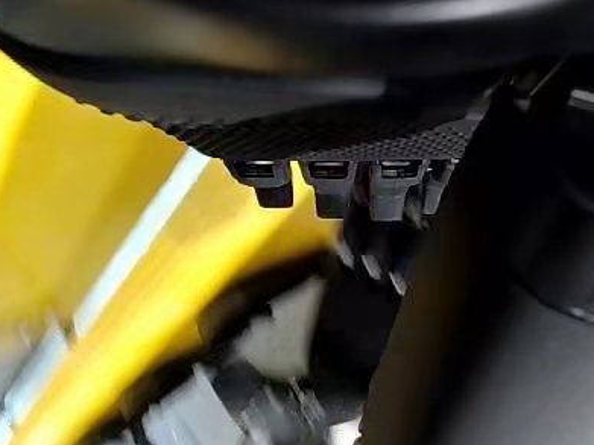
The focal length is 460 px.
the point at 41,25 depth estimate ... 0.06 m.
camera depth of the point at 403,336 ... 0.08 m.
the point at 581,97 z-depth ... 0.06 m.
